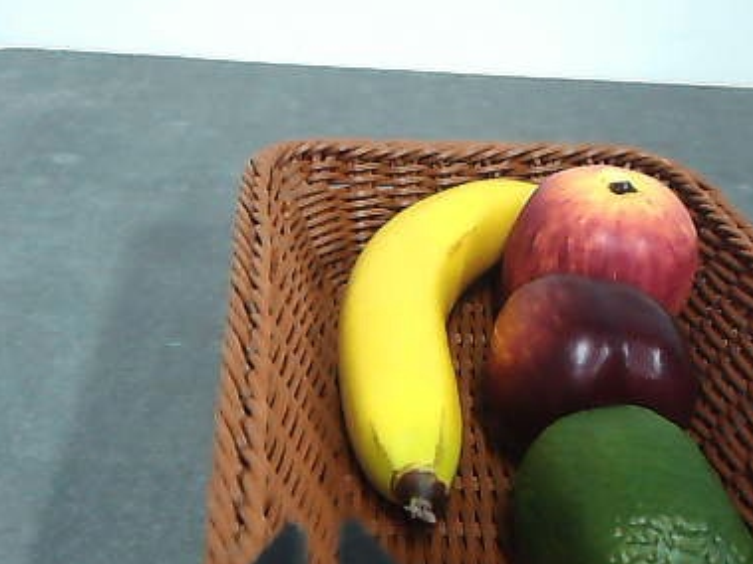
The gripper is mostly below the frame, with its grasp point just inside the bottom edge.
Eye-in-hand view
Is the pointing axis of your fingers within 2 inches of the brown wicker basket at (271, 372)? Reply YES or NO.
YES

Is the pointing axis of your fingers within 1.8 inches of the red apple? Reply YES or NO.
NO

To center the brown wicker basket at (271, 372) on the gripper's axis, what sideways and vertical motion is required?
left: 0.6 inches, down: 1.1 inches

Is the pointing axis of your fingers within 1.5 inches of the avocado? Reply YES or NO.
NO

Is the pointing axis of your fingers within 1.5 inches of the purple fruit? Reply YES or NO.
NO

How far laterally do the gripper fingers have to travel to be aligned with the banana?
right: 1.0 inches

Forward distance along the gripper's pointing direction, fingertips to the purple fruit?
5.7 inches

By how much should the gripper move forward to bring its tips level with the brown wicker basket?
4.9 inches

